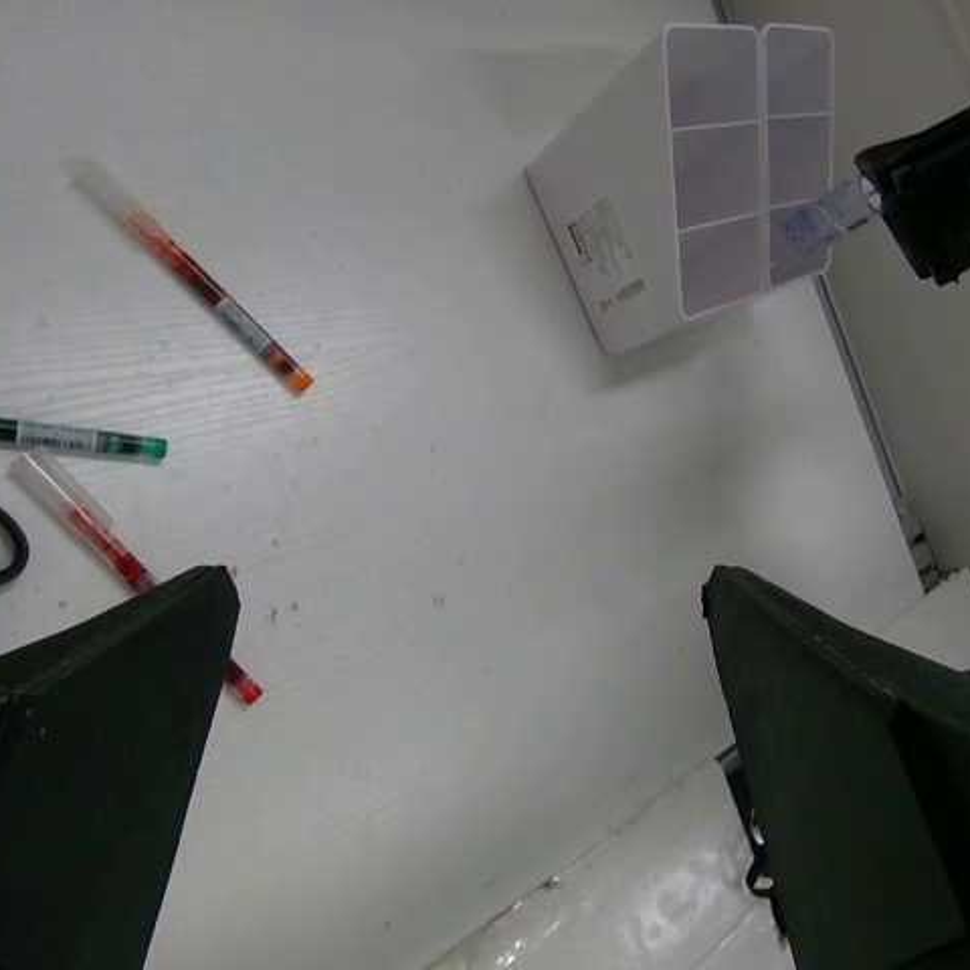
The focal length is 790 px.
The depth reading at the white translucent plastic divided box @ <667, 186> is 44.6cm.
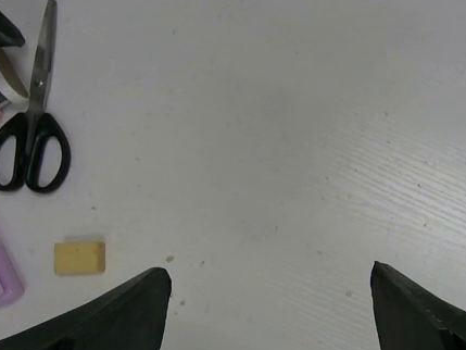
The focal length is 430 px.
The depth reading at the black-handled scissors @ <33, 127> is 32.1cm.
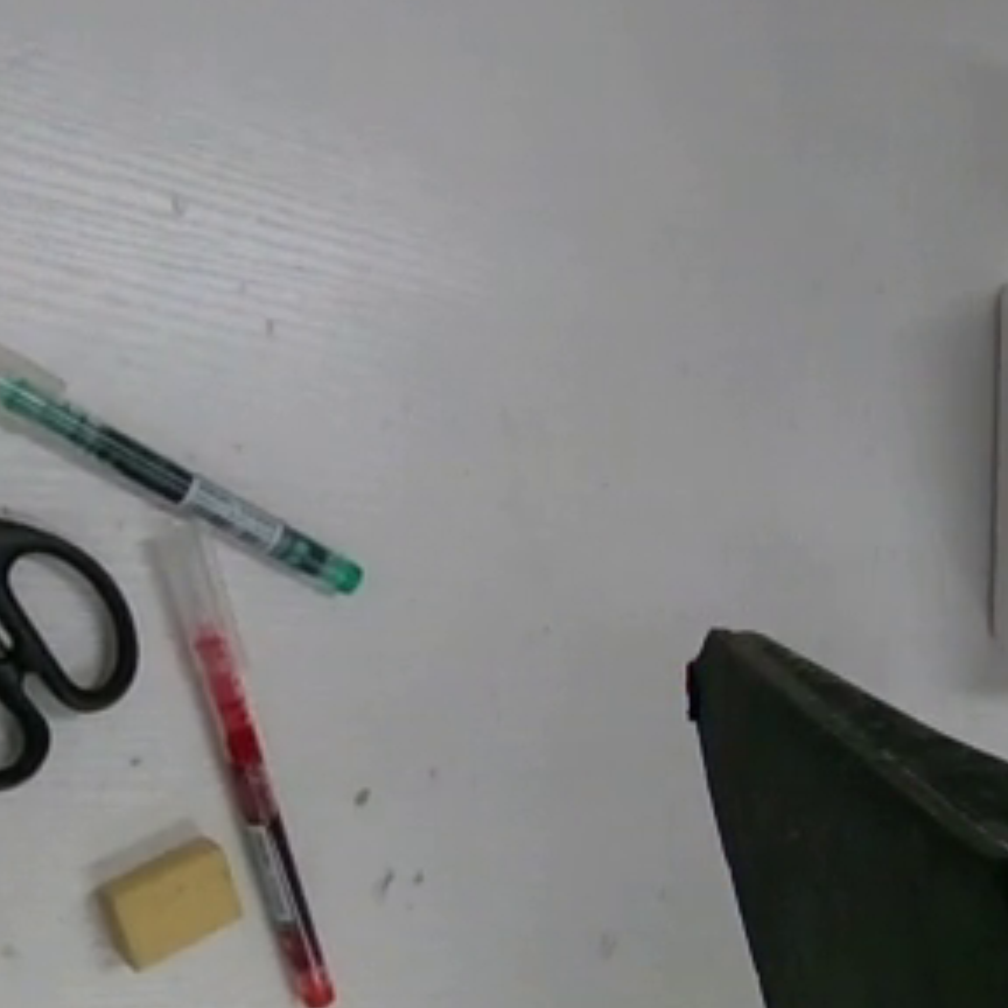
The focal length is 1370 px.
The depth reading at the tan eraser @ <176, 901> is 35.5cm.
